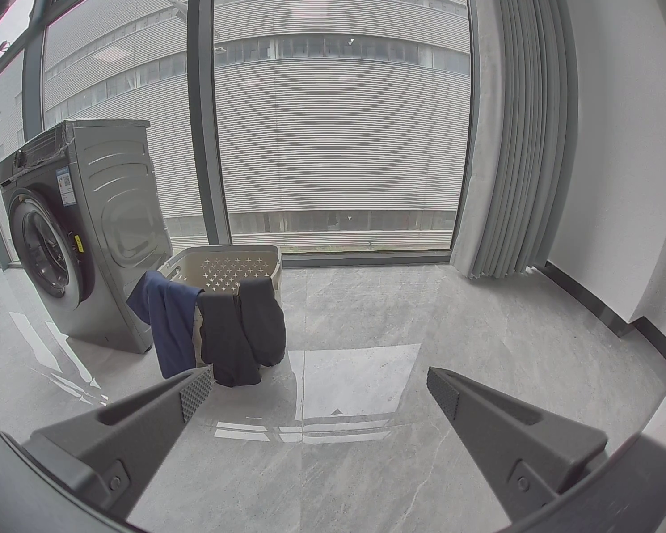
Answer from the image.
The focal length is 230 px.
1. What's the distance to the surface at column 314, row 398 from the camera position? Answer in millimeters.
about 643 mm
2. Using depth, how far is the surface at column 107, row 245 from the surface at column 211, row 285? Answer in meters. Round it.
about 0.39 m
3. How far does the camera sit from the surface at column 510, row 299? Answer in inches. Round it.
about 42 in
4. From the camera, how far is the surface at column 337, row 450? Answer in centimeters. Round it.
about 51 cm
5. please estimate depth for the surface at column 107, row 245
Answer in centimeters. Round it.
about 52 cm
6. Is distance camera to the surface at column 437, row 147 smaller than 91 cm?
no
